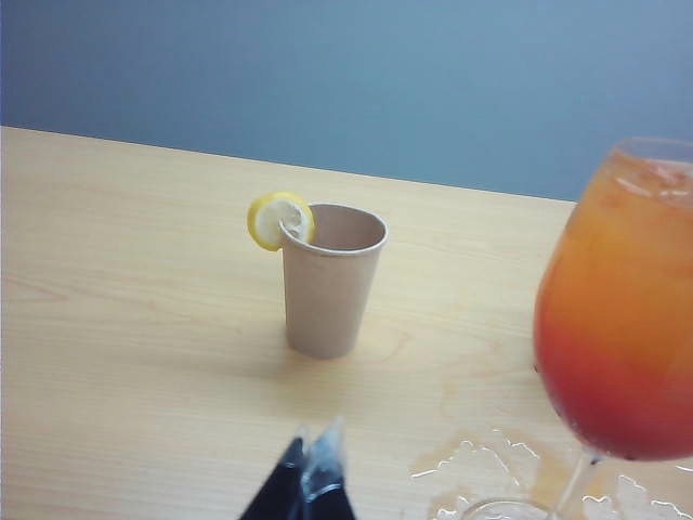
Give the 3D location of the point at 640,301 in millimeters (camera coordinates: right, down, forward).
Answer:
(79, 11, 136)

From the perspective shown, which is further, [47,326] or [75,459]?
[47,326]

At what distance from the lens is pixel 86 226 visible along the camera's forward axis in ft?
1.58

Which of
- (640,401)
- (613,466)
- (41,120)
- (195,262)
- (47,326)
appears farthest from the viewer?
(41,120)

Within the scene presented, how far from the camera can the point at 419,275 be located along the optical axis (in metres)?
0.48

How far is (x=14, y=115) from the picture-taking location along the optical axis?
70.1cm

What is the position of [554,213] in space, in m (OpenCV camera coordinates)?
(0.272, -0.065, 0.674)

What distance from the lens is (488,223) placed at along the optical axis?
0.61 m

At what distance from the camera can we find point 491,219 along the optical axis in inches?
24.80

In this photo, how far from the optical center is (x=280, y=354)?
1.156 feet

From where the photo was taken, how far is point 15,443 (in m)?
0.26

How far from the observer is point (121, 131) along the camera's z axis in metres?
0.71

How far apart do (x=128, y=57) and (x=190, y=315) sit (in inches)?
17.94

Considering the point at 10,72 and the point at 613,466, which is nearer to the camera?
the point at 613,466

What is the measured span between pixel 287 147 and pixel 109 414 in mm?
494

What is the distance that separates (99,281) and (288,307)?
0.17 meters

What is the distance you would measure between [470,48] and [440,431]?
1.687 feet

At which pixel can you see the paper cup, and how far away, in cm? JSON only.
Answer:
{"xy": [328, 283], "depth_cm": 31.4}
